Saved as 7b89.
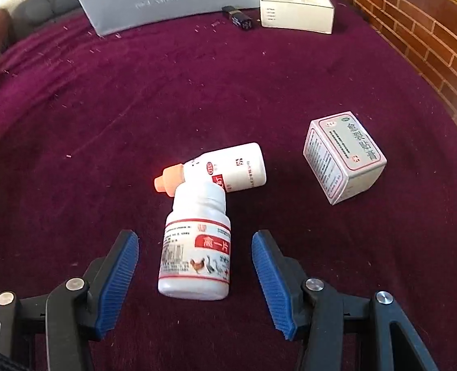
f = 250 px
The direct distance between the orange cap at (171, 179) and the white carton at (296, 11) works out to 0.28 meters.
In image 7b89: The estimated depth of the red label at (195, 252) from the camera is 0.11 meters.
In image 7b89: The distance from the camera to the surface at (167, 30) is 0.32 meters.
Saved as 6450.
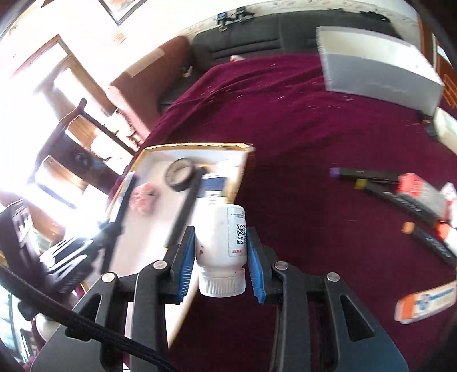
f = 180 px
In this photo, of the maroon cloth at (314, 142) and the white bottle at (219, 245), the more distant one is the maroon cloth.
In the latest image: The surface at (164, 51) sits 1.13 meters from the camera.
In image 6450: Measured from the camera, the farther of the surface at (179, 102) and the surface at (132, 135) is the surface at (132, 135).
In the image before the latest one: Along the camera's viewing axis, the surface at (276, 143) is 0.19 meters out.
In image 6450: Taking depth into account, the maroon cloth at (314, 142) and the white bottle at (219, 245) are 0.22 meters apart.
